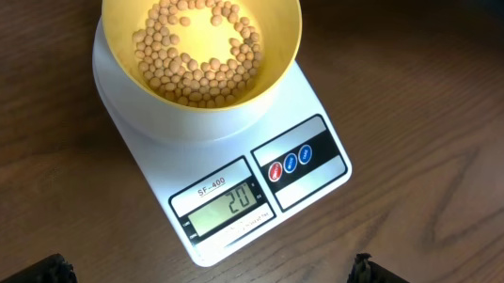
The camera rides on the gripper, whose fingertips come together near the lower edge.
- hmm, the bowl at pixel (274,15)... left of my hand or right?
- Right
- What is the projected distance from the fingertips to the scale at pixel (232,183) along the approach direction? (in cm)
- About 13.5 cm
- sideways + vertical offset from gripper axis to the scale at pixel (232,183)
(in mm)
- 14 mm right and 41 mm down
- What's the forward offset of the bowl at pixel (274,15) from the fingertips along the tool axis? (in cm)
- About 16.1 cm
